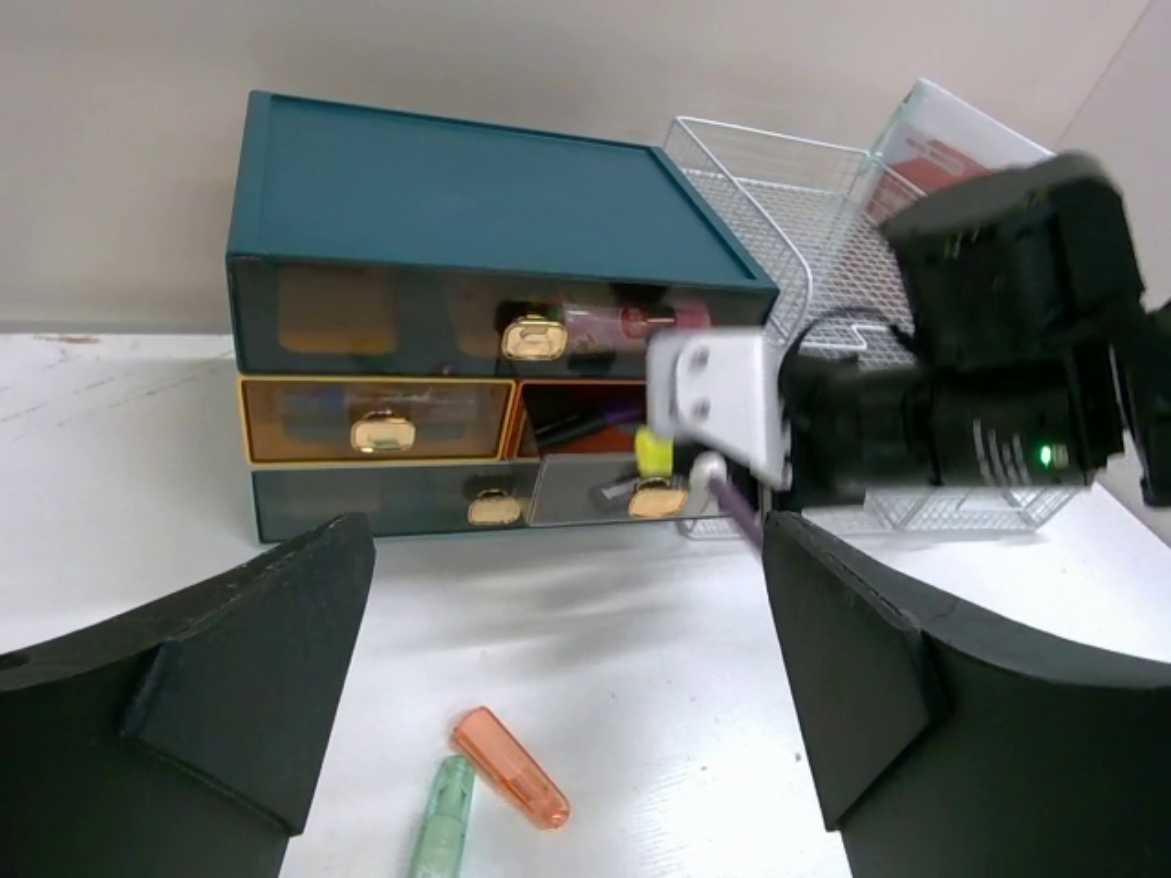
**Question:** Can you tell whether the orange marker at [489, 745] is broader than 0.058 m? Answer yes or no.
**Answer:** No.

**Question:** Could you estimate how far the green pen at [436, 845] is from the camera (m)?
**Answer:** 0.377 m.

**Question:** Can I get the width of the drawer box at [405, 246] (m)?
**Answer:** 0.320 m.

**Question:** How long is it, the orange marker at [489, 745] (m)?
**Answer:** 0.082 m.

